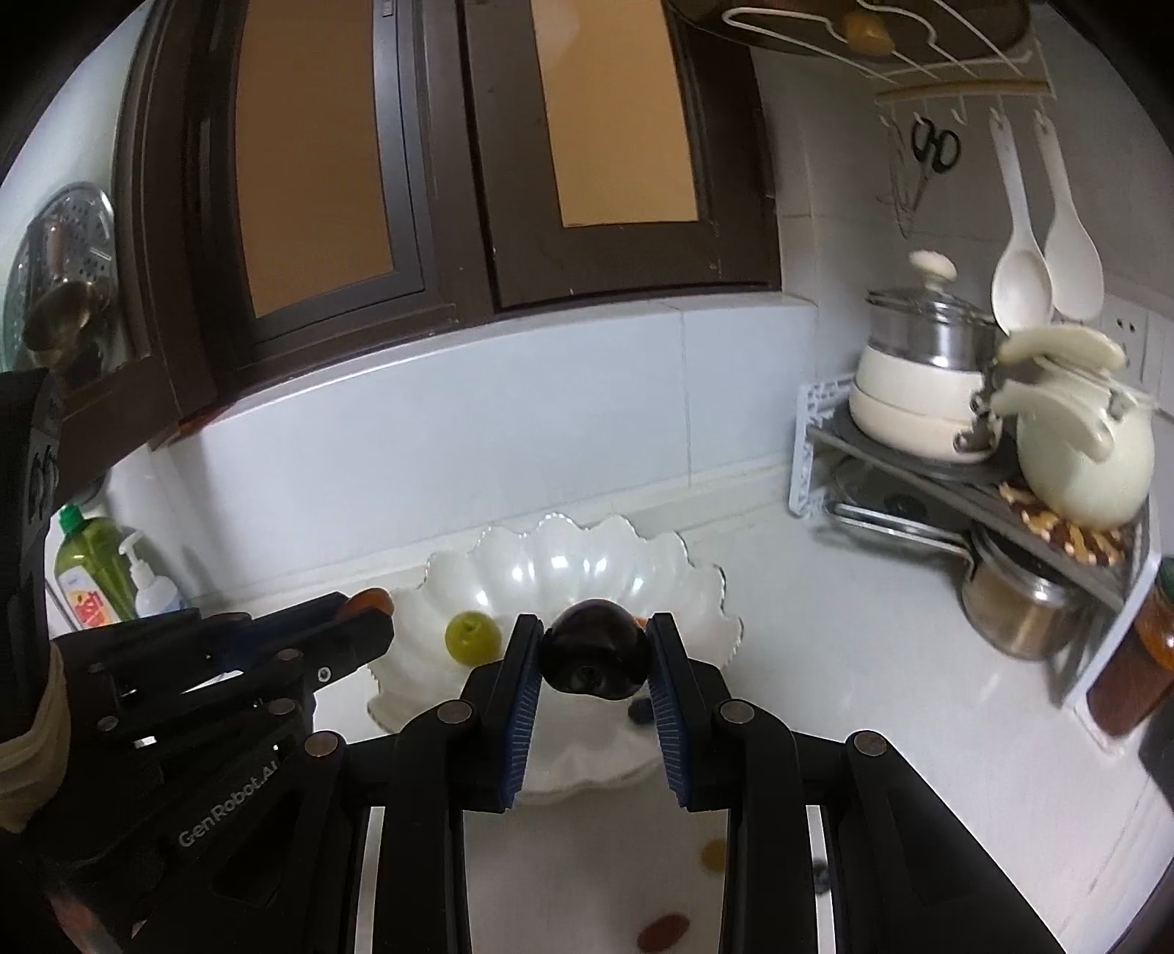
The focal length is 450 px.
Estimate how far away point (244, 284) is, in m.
0.383
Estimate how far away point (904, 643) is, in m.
0.322
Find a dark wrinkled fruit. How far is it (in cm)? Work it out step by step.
Location: (593, 650)
Edge pixels: (588, 694), (602, 599)
Size in the image = sqrt((602 - 588)**2 + (694 - 599)**2) = 96 px
True size ~ 2.5 cm
Depth = focal length * true size / size in the image = 450 * 2.5 / 96 = 11.7 cm
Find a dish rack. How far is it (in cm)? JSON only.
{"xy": [813, 488], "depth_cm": 48.8}
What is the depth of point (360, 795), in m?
0.060
